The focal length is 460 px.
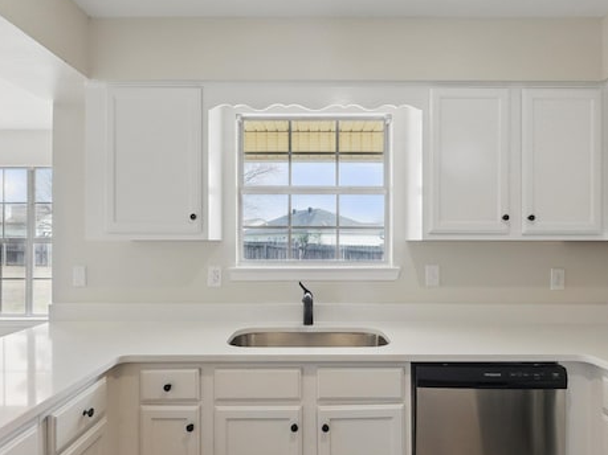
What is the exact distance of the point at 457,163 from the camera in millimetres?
2279

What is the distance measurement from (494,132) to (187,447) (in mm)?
2036

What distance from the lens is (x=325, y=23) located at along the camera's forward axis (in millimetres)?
2365

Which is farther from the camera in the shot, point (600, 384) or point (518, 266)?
point (518, 266)

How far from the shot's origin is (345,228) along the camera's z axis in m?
2.79

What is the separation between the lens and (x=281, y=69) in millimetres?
2349

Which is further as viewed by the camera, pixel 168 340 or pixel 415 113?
pixel 415 113

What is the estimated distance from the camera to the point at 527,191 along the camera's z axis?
2.26 metres

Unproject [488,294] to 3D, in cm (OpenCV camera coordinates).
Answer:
(104, 38, 255)

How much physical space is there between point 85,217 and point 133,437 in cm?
119

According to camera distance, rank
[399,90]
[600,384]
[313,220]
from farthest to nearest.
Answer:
[313,220], [399,90], [600,384]

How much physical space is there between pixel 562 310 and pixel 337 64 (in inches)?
71.8

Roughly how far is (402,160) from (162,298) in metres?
1.59

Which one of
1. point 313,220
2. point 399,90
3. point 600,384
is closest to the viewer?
point 600,384

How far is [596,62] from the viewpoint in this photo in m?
2.32

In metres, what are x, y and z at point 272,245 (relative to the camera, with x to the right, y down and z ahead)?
(-0.19, 0.11, 2.78)

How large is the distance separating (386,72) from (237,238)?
47.9 inches

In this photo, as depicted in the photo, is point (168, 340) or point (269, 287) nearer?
point (168, 340)

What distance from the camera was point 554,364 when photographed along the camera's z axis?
73.0 inches

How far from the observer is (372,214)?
2.79m

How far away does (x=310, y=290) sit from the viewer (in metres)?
2.60

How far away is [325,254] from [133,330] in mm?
1164

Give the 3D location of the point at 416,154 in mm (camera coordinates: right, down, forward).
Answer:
(601, -390, 2432)
